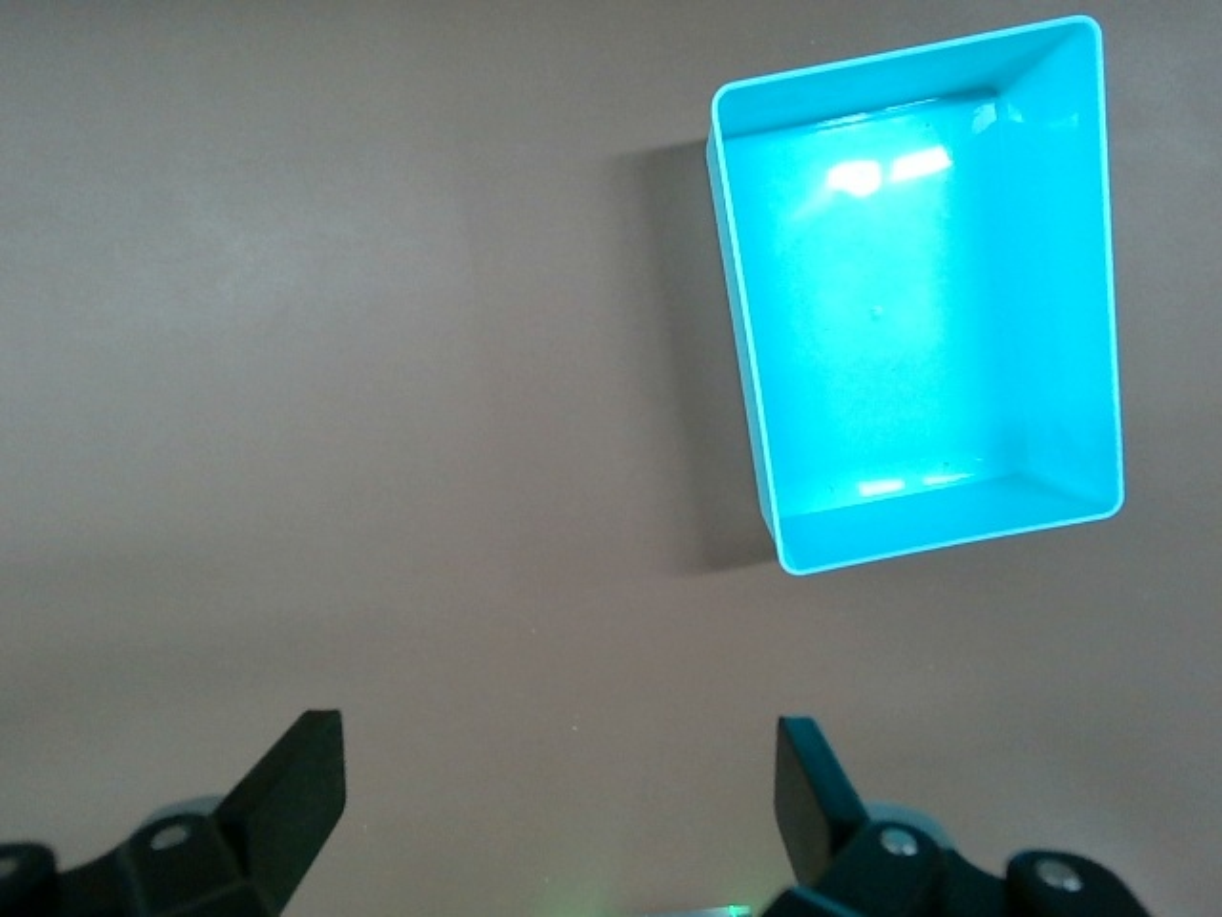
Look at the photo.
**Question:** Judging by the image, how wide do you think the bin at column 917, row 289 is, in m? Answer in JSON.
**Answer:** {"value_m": 0.248}

